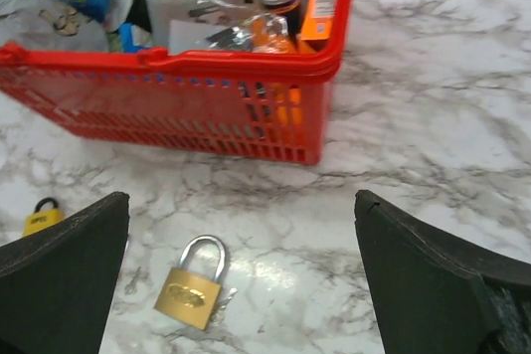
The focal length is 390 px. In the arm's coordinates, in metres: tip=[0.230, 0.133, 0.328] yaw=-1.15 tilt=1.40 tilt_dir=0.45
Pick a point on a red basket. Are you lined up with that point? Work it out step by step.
Red basket: at (246, 104)
Spot straight below the gripper: (313, 311)
Error right in the picture ≈ -0.037 m
Error up in the picture ≈ 0.165 m
Picture right, in the arm's axes = (cos(yaw), sin(yaw)) = (cos(-1.15), sin(-1.15)) = (0.408, -0.913)
Picture up, in the arm's axes = (-sin(yaw), cos(yaw)) = (0.913, 0.408)
Move = error right × picture right + error up × picture up = -0.037 × (0.408, -0.913) + 0.165 × (0.913, 0.408) = (0.136, 0.101) m
Goal = tip + move = (0.230, 0.133) + (0.136, 0.101) = (0.366, 0.234) m
Distance to move = √(0.136² + 0.101²) = 0.169 m
Lined up (within 0.02 m)? 0.169 ≥ 0.02, so no
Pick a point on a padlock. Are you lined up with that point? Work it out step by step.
Padlock: at (188, 296)
Spot straight below the gripper: (313, 311)
Error right in the picture ≈ -0.138 m
Error up in the picture ≈ 0.018 m
Picture right, in the arm's axes = (cos(yaw), sin(yaw)) = (cos(-1.15), sin(-1.15)) = (0.408, -0.913)
Picture up, in the arm's axes = (-sin(yaw), cos(yaw)) = (0.913, 0.408)
Move = error right × picture right + error up × picture up = -0.138 × (0.408, -0.913) + 0.018 × (0.913, 0.408) = (-0.040, 0.133) m
Goal = tip + move = (0.230, 0.133) + (-0.040, 0.133) = (0.190, 0.266) m
Distance to move = √((-0.040)² + 0.133²) = 0.139 m
Lined up (within 0.02 m)? 0.139 ≥ 0.02, so no
